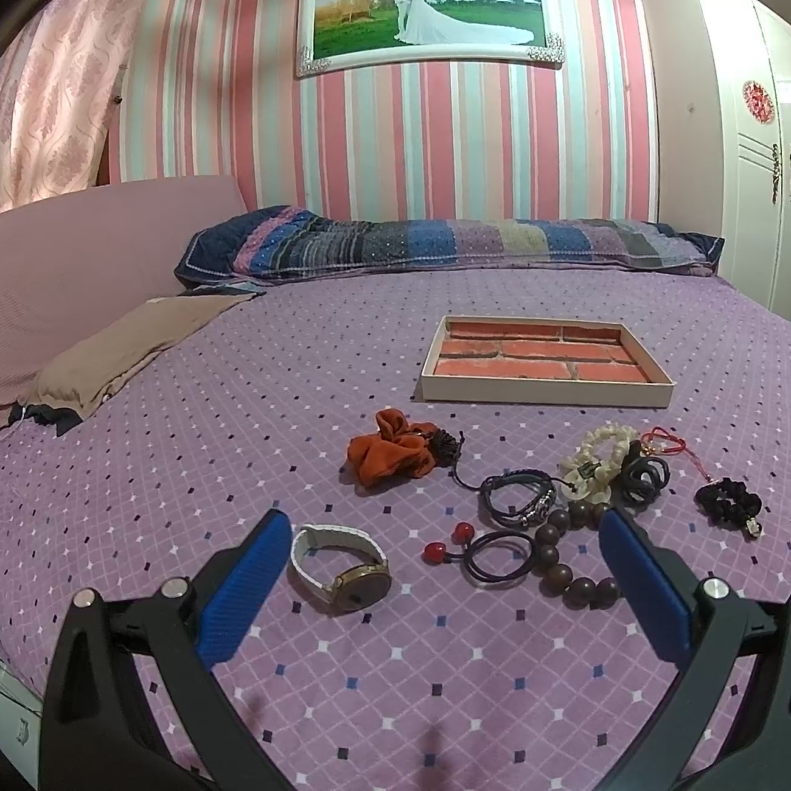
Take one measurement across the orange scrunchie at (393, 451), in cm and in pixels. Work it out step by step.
Physical size ≈ 7.3 cm
Edges: (347, 454), (426, 438)
Apparent size = √((426 - 347)² + (454 - 438)²) = 81 px
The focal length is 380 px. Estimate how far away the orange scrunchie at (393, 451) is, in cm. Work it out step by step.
Depth = focal length · physical size / apparent size = 380 · 7.3 / 81 = 34.2 cm
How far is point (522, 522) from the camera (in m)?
0.285
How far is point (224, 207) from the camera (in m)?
1.471
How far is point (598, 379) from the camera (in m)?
0.516
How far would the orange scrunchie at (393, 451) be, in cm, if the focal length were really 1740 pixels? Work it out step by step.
Depth = focal length · physical size / apparent size = 1740 · 7.3 / 81 = 156.8 cm
